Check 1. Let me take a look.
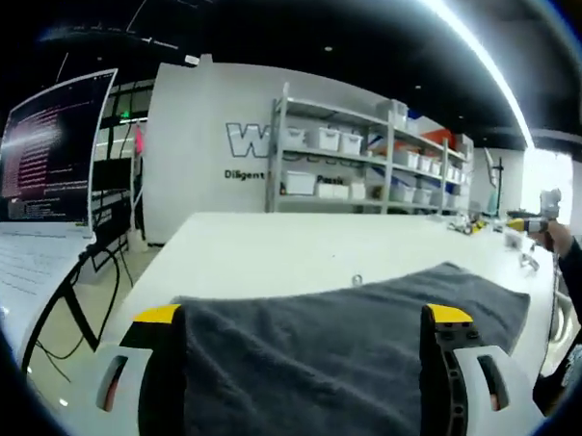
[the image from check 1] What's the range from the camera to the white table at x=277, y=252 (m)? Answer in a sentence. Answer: I'd say 0.56 m.
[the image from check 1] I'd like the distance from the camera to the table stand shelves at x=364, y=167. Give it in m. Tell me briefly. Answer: Estimated at 3.09 m.
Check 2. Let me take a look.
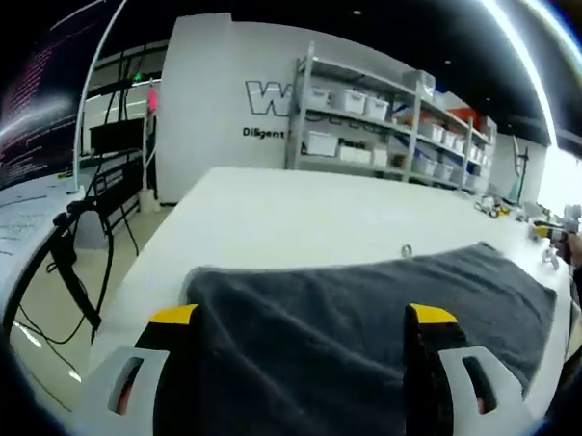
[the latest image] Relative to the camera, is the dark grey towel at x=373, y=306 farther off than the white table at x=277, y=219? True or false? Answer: false
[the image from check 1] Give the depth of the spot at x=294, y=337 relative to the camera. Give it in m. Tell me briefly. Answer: Depth: 0.24 m.
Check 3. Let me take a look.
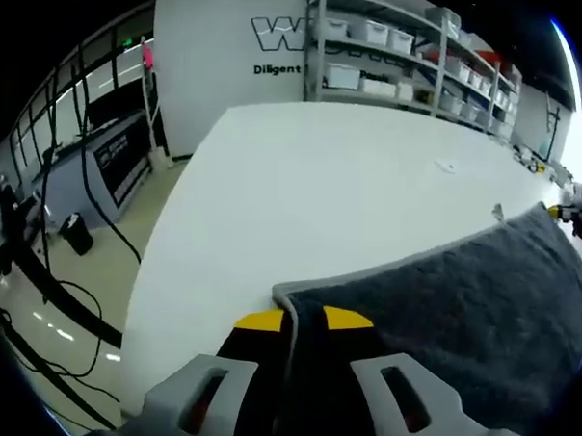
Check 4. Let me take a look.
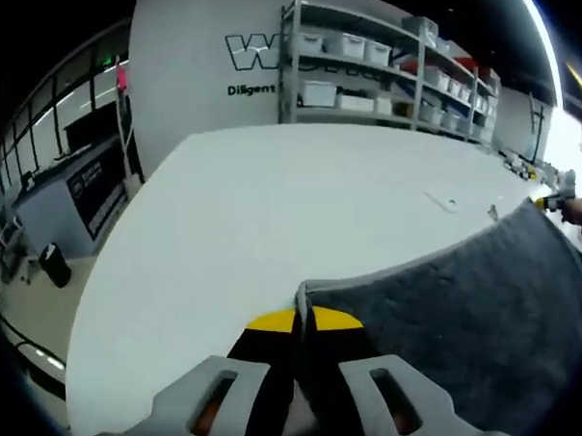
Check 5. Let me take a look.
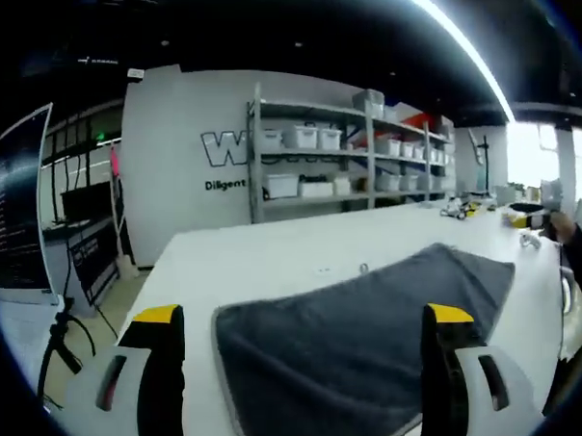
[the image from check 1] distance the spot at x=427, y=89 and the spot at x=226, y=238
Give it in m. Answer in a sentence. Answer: They're about 3.69 m apart.
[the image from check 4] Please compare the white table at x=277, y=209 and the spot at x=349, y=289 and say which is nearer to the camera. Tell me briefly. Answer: The spot at x=349, y=289.
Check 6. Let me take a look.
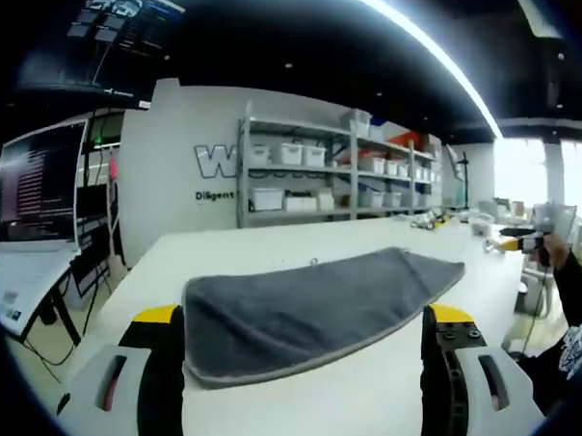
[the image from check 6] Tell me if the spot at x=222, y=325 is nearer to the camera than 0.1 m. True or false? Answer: false
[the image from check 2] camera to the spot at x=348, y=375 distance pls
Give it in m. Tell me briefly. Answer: 0.13 m or so.
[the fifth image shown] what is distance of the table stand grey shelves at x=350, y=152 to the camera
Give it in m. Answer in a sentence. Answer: The camera is 2.35 m from the table stand grey shelves at x=350, y=152.
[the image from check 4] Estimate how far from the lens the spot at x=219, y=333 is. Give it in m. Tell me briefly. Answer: Roughly 0.11 m from the viewpoint.
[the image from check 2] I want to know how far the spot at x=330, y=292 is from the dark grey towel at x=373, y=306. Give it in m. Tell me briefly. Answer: Roughly 0.06 m in a straight line.
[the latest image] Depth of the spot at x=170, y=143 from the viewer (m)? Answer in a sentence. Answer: It's 2.24 m away.
